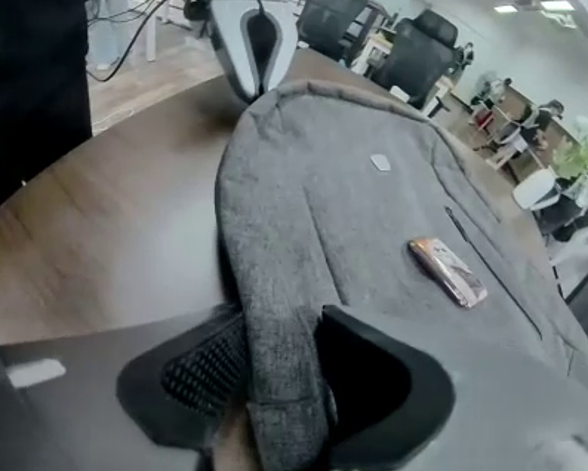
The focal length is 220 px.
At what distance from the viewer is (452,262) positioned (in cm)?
15.6

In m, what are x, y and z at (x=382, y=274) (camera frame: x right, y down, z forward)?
(0.058, 0.027, 0.144)

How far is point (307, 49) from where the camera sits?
443 mm

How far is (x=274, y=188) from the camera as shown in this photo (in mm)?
143

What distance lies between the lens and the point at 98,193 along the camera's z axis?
13.0cm

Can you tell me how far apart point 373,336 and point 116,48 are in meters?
2.278

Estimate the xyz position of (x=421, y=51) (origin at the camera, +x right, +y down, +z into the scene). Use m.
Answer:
(0.927, -1.258, 1.129)

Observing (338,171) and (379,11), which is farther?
(379,11)

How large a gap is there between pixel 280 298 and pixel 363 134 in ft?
0.596

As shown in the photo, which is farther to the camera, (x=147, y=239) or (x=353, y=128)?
(x=353, y=128)

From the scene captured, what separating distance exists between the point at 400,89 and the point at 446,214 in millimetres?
1638

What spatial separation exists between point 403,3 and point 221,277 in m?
6.077

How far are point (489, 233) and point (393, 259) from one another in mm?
153

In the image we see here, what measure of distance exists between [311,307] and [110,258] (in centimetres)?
12.3

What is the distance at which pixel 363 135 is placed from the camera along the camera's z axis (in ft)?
0.681

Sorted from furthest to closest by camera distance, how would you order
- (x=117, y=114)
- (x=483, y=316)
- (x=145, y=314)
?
1. (x=117, y=114)
2. (x=483, y=316)
3. (x=145, y=314)

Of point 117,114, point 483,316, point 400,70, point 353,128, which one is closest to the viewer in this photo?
point 483,316

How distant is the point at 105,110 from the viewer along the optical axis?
3.291ft

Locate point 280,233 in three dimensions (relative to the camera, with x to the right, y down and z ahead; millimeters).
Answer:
(-8, -1, 133)

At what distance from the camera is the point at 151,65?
132.9cm

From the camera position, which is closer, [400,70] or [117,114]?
[117,114]

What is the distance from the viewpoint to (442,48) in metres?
1.067

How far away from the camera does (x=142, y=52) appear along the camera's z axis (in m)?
1.369
